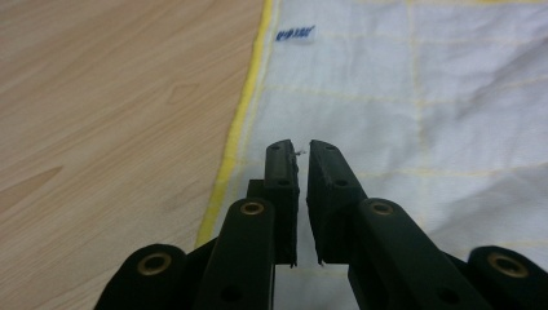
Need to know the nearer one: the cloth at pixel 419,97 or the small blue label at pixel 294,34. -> the cloth
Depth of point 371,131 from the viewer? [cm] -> 14.5cm
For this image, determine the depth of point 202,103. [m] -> 0.160m
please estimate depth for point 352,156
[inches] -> 5.5in
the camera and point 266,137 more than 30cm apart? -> no
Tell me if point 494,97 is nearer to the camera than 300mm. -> yes
